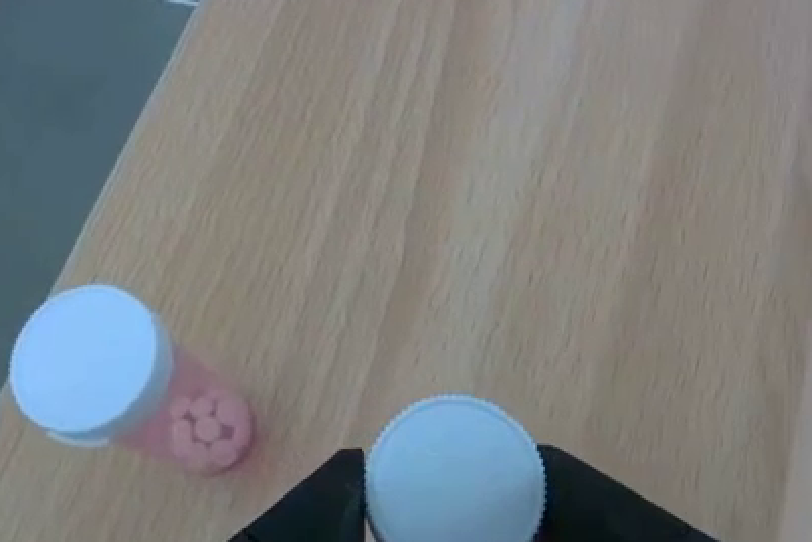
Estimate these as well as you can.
The real width of the pink medicine bottle is roughly 2.2 centimetres.
